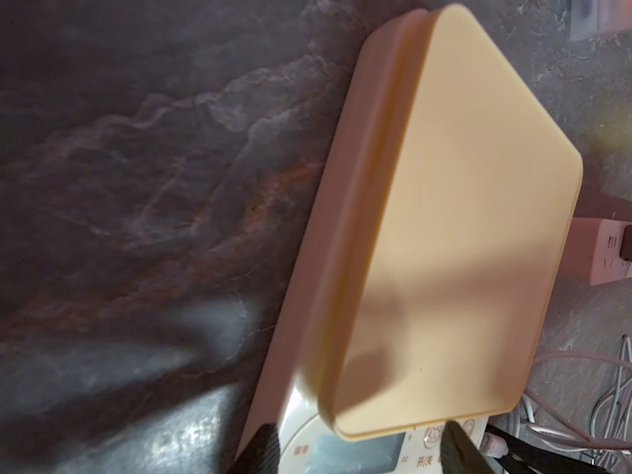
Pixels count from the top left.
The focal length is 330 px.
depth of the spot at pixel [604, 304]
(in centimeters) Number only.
30.6
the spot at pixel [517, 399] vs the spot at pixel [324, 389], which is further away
spot at pixel [517, 399]
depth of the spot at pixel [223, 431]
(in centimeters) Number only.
11.2
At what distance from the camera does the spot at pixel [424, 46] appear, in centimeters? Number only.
9.1
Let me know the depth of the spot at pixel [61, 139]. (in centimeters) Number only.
8.4
